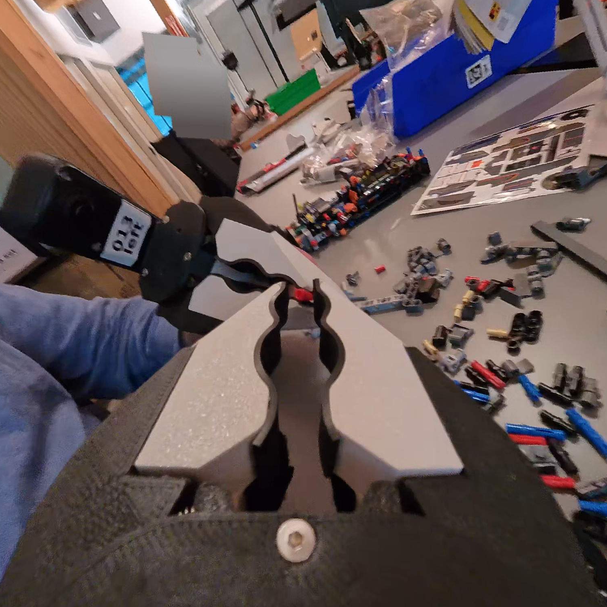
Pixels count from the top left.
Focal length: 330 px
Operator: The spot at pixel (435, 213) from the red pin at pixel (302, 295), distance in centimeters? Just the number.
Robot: 27.1
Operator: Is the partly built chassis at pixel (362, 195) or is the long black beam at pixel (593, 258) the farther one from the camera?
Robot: partly built chassis
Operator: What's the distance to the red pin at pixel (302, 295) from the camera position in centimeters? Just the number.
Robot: 15.9
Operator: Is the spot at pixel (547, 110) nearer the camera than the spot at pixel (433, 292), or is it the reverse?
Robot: spot at pixel (433, 292)
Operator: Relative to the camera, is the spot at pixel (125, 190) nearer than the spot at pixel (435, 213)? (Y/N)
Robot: N
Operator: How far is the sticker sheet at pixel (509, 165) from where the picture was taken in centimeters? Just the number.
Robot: 35.7
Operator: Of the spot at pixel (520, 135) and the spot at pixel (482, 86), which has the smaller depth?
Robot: spot at pixel (520, 135)
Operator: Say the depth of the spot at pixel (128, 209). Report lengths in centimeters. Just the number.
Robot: 21.1
